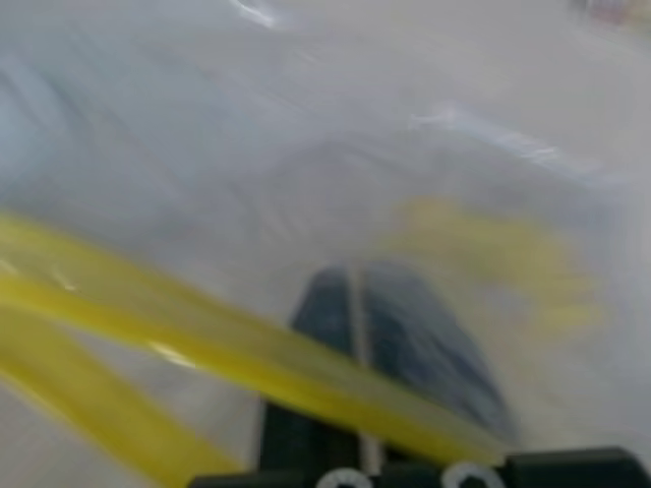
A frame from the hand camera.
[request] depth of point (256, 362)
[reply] 0.083 m.
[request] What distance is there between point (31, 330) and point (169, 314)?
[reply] 0.045 m.
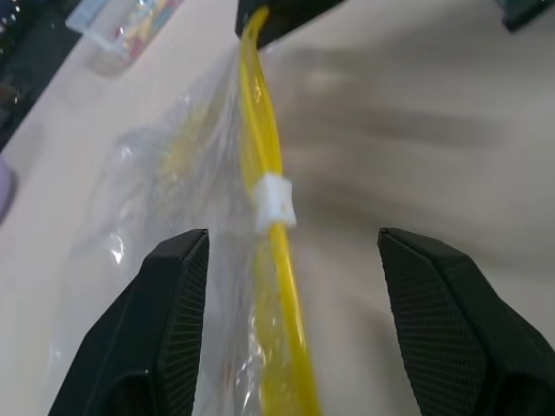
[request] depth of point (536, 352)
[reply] 0.062 m.
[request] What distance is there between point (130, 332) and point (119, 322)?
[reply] 0.004 m.
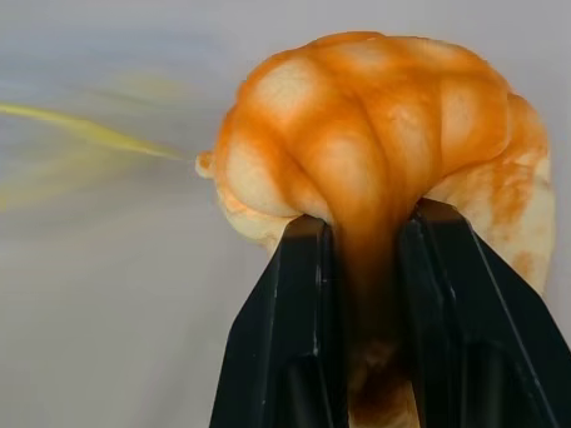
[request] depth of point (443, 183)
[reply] 0.091 m.
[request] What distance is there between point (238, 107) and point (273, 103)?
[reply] 0.010 m.
